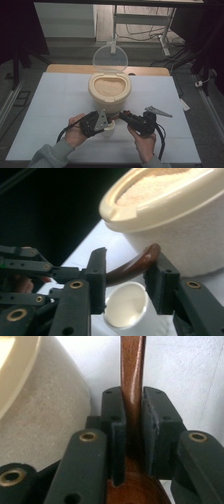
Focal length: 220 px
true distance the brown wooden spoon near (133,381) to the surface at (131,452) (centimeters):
3
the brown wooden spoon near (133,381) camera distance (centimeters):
10
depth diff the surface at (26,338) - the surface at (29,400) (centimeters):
-2
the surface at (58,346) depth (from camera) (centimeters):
20
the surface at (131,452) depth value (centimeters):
10
